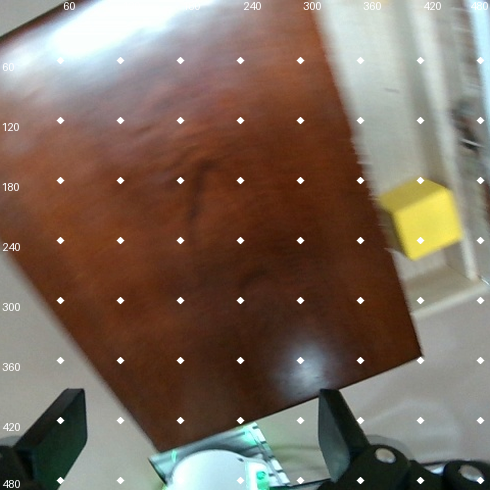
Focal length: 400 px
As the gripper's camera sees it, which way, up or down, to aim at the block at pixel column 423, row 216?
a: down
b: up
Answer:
b
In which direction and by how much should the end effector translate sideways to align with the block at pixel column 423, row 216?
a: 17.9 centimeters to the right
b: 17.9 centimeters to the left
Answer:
a
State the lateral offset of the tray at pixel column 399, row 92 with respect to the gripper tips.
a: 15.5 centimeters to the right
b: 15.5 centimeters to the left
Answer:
a
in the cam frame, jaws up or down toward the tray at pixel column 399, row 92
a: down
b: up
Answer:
b
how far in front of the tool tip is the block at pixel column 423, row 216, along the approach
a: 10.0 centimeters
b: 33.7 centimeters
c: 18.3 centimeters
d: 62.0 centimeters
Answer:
c
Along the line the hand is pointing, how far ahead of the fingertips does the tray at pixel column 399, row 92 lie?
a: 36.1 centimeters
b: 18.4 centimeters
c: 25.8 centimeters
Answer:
b
